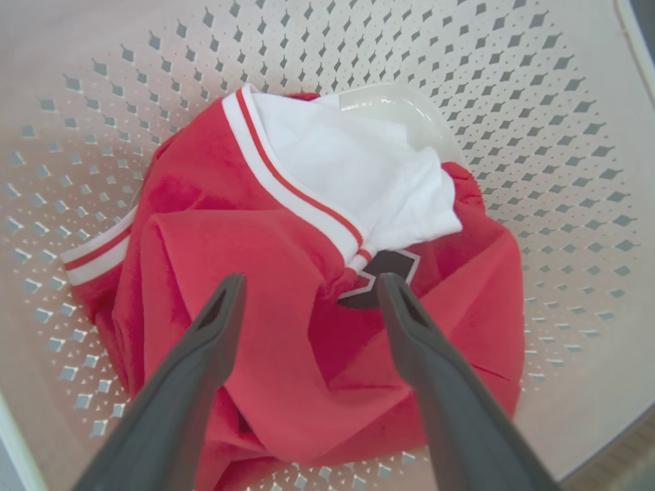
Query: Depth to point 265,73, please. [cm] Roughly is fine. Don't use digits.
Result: Eighteen centimetres
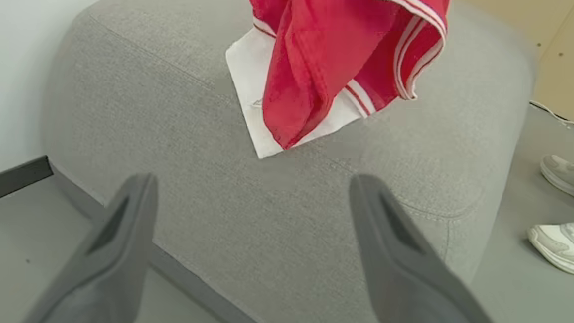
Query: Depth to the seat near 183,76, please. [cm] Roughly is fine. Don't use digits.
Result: Fifty-one centimetres
